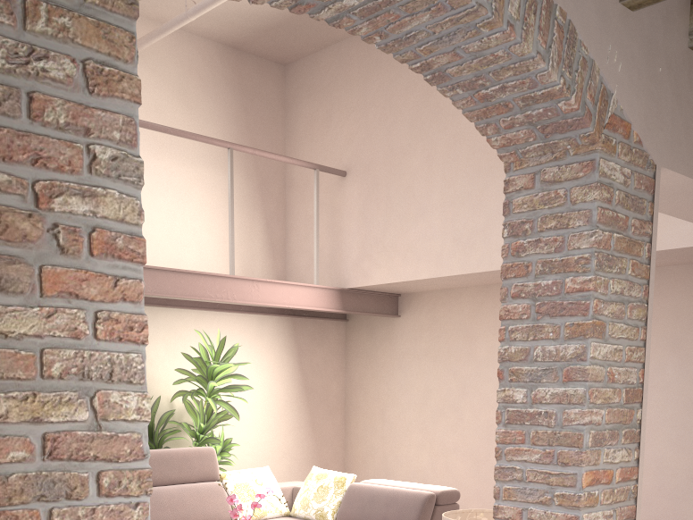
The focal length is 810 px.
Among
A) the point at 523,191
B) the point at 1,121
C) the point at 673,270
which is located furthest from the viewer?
the point at 673,270

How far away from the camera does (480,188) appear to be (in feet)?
20.8

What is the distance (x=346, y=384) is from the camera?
8091mm

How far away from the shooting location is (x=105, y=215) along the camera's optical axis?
1.69m

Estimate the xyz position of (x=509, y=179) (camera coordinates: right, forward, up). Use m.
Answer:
(0.61, 3.28, 0.29)

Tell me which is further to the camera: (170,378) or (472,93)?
(170,378)

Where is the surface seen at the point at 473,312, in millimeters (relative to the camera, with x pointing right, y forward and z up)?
(1083, 7076, -439)

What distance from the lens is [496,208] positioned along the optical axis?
6.21 meters

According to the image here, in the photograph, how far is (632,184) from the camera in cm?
319

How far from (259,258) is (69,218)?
6036 mm

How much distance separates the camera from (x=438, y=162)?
666 centimetres

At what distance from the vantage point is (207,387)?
20.4ft

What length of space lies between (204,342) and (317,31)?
276cm

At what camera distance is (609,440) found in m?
2.99

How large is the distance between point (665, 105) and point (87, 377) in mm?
2585

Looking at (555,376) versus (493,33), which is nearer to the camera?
(493,33)

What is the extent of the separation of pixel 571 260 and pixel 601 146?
381 millimetres

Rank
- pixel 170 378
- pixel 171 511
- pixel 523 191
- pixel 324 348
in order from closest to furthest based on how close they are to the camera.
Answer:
pixel 523 191 → pixel 171 511 → pixel 170 378 → pixel 324 348

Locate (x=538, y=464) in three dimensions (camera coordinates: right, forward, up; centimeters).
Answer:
(73, 301, -75)

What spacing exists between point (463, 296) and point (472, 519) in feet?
12.1

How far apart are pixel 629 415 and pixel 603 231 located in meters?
0.70

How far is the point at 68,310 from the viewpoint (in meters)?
1.60

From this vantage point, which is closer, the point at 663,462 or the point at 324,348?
the point at 663,462
